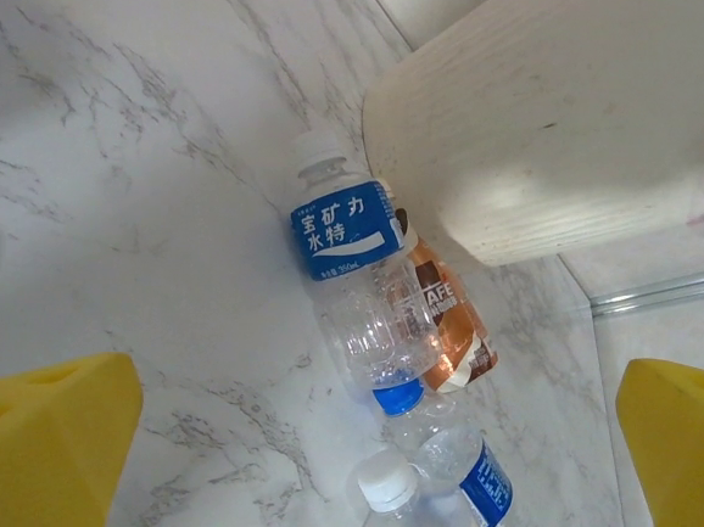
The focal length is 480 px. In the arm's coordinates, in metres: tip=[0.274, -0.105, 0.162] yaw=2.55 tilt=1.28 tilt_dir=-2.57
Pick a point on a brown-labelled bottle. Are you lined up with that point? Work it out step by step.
Brown-labelled bottle: at (451, 319)
Where the gripper would land if lowered vertically: (50, 439)
Gap right in the image ≈ 0.206 m
Gap up in the image ≈ 0.101 m
Image right, in the arm's axes = (cos(yaw), sin(yaw)) = (cos(2.55), sin(2.55)) = (-0.830, 0.558)
Image up, in the arm's axes = (-sin(yaw), cos(yaw)) = (-0.558, -0.830)
Move = gap right × image right + gap up × image up = 0.206 × (-0.830, 0.558) + 0.101 × (-0.558, -0.830) = (-0.227, 0.031) m
New position = tip + move = (0.274, -0.105) + (-0.227, 0.031) = (0.047, -0.074) m
Distance to move = √((-0.227)² + 0.031²) = 0.229 m
Lined up (within 0.02 m)? 0.229 ≥ 0.02, so no
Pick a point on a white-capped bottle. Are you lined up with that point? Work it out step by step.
White-capped bottle: at (439, 480)
Where the gripper would land if lowered vertically: (50, 439)
Gap right in the image ≈ 0.208 m
Gap up in the image ≈ 0.001 m
Image right, in the arm's axes = (cos(yaw), sin(yaw)) = (cos(2.55), sin(2.55)) = (-0.830, 0.558)
Image up, in the arm's axes = (-sin(yaw), cos(yaw)) = (-0.558, -0.830)
Move = gap right × image right + gap up × image up = 0.208 × (-0.830, 0.558) + 0.001 × (-0.558, -0.830) = (-0.173, 0.115) m
New position = tip + move = (0.274, -0.105) + (-0.173, 0.115) = (0.101, 0.010) m
Distance to move = √((-0.173)² + 0.115²) = 0.208 m
Lined up (within 0.02 m)? 0.208 ≥ 0.02, so no
